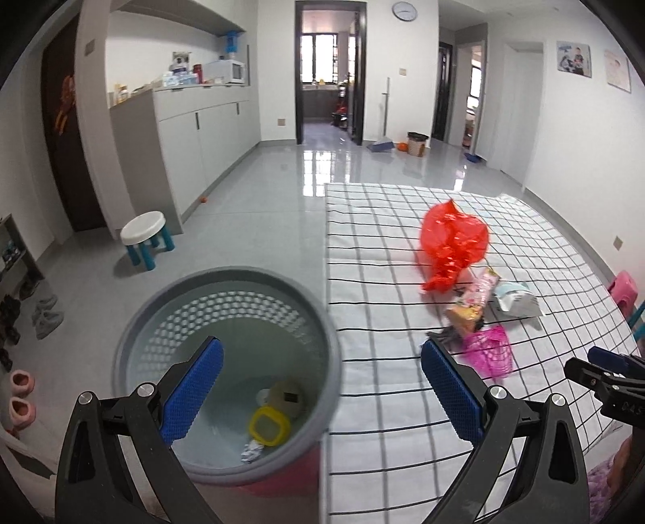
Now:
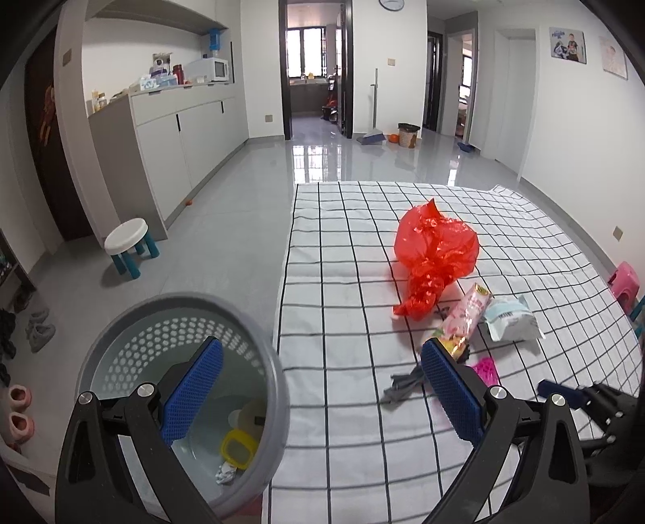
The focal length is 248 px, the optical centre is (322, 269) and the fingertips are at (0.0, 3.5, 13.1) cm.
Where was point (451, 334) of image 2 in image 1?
[470, 303]
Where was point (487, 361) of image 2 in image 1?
[499, 330]
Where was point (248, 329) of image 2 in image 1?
[304, 296]
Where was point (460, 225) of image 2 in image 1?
[474, 219]
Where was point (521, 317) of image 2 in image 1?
[525, 295]
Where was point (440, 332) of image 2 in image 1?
[460, 303]
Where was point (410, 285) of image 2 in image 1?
[434, 266]
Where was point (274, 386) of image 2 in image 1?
[330, 343]
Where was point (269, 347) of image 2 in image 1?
[323, 312]
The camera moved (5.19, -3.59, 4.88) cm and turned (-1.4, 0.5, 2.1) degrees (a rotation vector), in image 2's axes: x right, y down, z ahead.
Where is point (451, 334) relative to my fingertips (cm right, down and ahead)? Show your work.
In image 1: (470, 303)
Lens distortion: too large to triangulate
Depth by eye ~ 21.9 cm
Right of the camera ~ 12.9 cm
Down from the camera ~ 6.5 cm
From the fingertips = (right, down, depth) - fingertips = (12.9, 6.5, 21.9) - (0.0, 3.5, 13.1) = (12.9, 3.0, 8.8) cm
Would closing now pinch that exact spot? no
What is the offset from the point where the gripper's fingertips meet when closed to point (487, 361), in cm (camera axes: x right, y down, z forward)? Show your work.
In image 1: (499, 330)
Lens distortion: too large to triangulate
Depth by eye ~ 20.5 cm
Right of the camera ~ 17.4 cm
Down from the camera ~ 9.7 cm
From the fingertips = (right, down, depth) - fingertips = (17.4, 9.7, 20.5) - (0.0, 3.5, 13.1) = (17.4, 6.2, 7.4) cm
Would closing now pinch that exact spot? no
